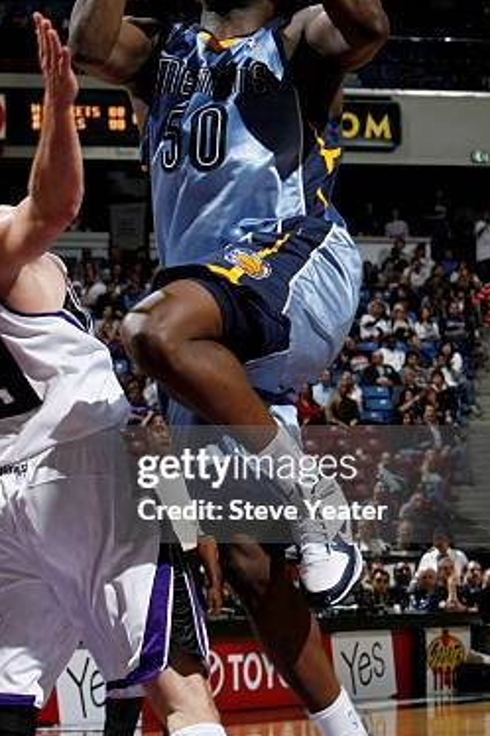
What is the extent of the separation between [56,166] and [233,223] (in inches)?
44.6

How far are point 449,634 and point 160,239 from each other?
1209 centimetres

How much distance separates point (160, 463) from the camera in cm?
577

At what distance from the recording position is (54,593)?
17.4 ft

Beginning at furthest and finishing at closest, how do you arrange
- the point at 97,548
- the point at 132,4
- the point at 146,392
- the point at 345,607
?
1. the point at 132,4
2. the point at 146,392
3. the point at 345,607
4. the point at 97,548

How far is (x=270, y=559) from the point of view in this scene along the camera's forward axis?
19.0ft

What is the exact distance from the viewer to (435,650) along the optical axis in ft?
58.1

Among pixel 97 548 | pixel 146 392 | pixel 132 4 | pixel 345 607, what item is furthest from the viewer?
pixel 132 4

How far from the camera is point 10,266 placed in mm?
5060

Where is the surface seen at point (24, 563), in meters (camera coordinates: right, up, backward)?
(-0.61, -0.54, -5.26)

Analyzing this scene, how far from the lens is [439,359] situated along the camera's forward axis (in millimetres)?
24669

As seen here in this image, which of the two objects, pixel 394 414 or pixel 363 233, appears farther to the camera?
pixel 363 233

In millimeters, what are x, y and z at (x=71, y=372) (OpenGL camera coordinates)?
(-484, -14, -5321)

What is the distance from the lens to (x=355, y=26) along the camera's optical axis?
18.7 feet

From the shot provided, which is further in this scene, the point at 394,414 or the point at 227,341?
the point at 394,414

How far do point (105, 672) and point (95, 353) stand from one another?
89 centimetres

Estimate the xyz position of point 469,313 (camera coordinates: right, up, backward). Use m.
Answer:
(3.15, 0.76, -26.80)

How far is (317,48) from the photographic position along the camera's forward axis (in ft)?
19.4

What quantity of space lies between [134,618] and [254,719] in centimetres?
1041

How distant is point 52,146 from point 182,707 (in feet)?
5.40

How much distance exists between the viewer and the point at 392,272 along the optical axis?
27.9m

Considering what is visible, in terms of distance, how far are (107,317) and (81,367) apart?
18.5 meters

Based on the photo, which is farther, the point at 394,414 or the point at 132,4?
the point at 132,4
